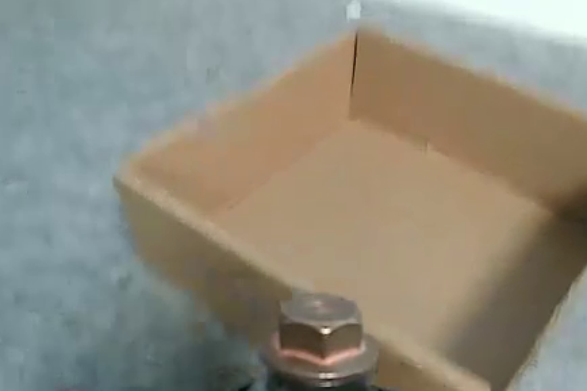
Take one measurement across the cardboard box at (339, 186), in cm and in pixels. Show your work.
Real size ≈ 16.6 cm
Edge pixels: (201, 119), (566, 296)
Size in the image = √((566 − 201)² + (296 − 119)²) = 406 px
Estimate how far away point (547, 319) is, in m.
0.247
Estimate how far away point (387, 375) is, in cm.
18.7
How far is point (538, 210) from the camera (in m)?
0.291
